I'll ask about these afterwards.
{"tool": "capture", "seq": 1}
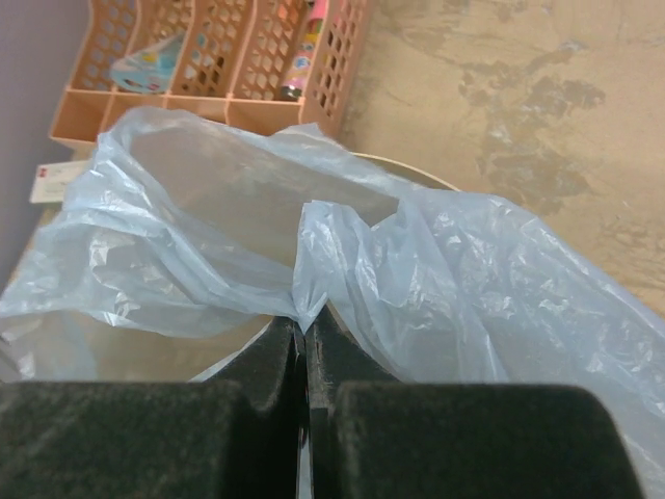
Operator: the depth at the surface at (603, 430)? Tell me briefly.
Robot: 0.032 metres from the camera.
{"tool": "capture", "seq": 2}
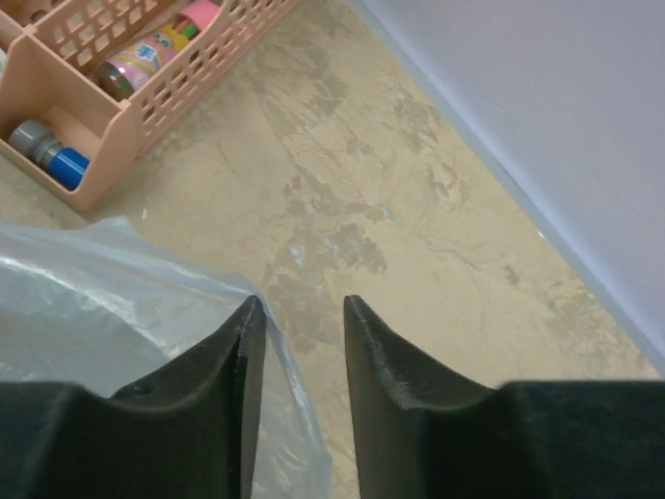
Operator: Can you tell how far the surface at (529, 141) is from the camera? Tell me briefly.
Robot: Maybe 0.500 metres.
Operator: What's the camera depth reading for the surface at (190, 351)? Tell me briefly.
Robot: I'd estimate 0.094 metres.
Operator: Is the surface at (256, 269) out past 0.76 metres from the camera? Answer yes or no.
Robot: no
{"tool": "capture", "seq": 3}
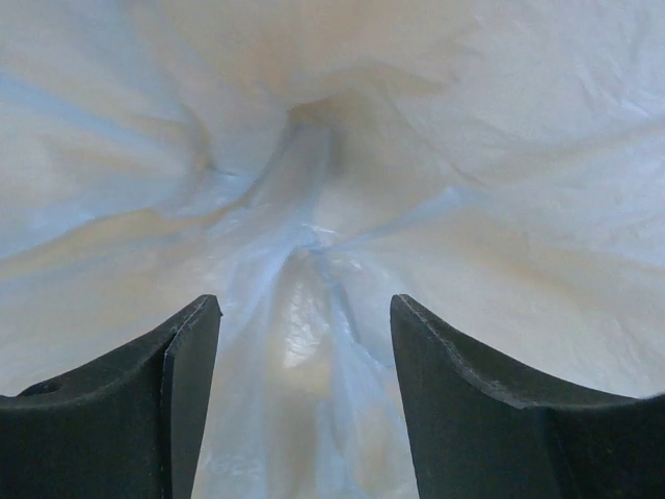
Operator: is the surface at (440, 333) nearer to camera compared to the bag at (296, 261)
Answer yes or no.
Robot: yes
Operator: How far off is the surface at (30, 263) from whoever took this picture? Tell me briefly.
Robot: Its depth is about 0.300 metres.
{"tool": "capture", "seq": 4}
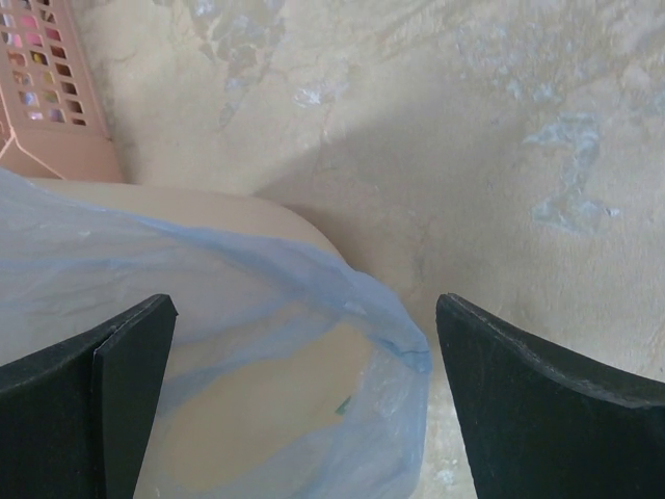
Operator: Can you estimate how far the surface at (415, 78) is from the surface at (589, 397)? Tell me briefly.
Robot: I'd say 0.227 metres.
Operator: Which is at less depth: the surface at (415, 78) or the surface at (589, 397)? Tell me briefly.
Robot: It looks like the surface at (589, 397) is nearer.
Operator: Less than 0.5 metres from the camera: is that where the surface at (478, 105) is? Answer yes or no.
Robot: yes
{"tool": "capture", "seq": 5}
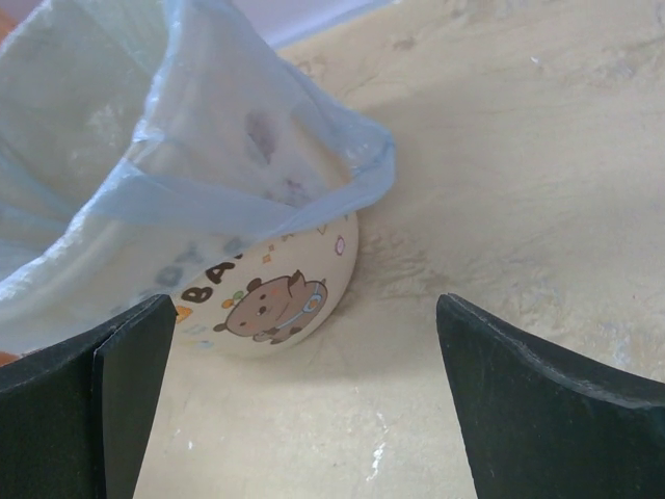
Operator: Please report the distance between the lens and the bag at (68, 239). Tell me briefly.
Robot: Around 0.198 metres.
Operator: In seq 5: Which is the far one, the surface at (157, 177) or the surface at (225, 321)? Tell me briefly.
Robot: Looks like the surface at (225, 321).
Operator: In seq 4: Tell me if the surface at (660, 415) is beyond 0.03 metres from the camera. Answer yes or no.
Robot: yes
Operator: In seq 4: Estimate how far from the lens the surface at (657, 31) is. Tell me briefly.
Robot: It's 0.202 metres away.
